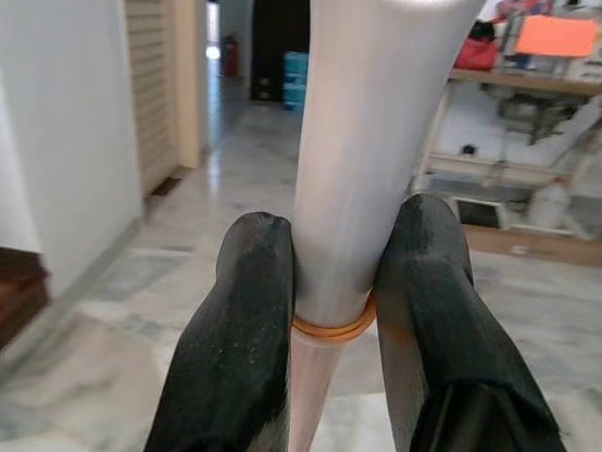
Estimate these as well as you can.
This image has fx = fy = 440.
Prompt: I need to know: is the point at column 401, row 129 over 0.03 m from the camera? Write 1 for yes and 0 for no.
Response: 1

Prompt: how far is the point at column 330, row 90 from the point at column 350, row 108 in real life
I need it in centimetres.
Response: Approx. 0.4 cm.

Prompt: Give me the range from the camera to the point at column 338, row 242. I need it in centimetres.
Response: Approx. 8.3 cm.

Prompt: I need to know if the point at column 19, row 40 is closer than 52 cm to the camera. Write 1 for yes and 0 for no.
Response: 0

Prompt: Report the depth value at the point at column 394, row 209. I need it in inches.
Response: Approx. 3.2 in.

